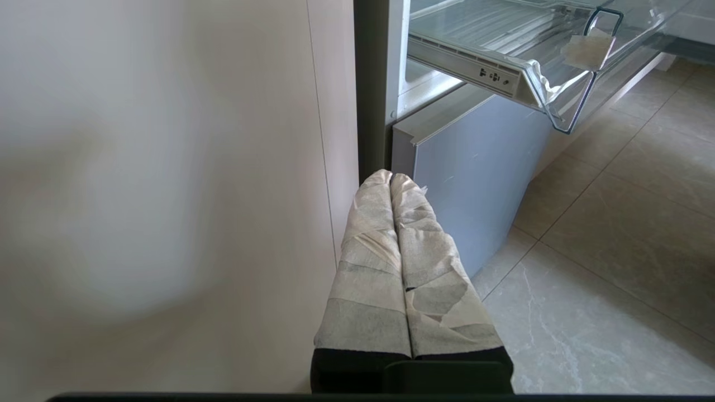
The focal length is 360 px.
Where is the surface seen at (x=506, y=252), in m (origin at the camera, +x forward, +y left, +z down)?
(1.364, -0.560, 0.184)

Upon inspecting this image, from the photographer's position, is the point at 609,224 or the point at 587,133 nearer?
the point at 609,224

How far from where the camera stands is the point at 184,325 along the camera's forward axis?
51.9 cm

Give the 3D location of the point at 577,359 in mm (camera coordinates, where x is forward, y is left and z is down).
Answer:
(1091, -665, 469)

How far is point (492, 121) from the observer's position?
2.226 ft

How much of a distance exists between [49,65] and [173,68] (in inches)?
3.41

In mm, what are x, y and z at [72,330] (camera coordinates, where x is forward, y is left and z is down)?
(402, 307, 139)

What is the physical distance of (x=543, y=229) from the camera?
143.1 cm

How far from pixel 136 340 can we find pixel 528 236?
133.2cm

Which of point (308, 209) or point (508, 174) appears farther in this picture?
point (508, 174)

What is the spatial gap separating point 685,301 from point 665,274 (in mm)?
104

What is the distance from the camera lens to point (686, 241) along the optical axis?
1385 mm

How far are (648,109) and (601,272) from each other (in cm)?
122.1

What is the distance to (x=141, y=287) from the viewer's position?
1.423 feet

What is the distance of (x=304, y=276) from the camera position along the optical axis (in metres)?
0.672

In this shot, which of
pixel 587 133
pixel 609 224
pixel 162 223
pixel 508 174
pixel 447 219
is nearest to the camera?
pixel 162 223

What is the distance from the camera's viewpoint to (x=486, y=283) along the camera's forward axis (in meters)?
1.275

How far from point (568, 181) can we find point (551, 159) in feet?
0.566

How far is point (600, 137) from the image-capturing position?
181.6 centimetres

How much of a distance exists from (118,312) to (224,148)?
231mm

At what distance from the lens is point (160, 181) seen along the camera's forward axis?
0.380m

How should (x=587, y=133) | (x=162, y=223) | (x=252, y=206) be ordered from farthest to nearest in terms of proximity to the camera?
(x=587, y=133), (x=252, y=206), (x=162, y=223)

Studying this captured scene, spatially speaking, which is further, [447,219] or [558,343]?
[558,343]
